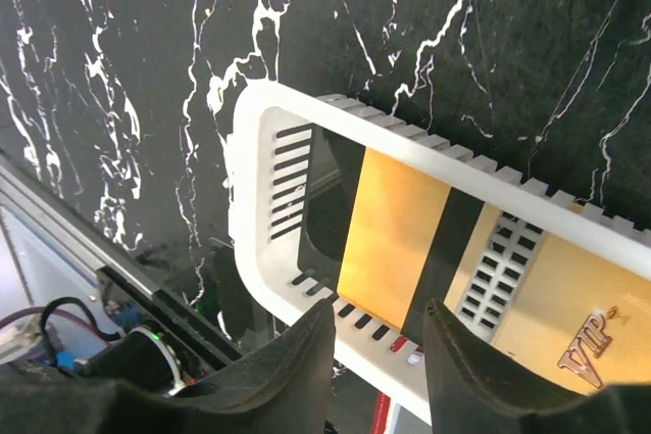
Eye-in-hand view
Q: What's the remaining forward stroke to the white slotted basket near 266,150?
[a] 6 cm
[b] 4 cm
A: [a] 6 cm
Q: Would lining up on the white slotted basket near 266,150 mean heading right?
[a] Yes
[b] No
A: [b] No
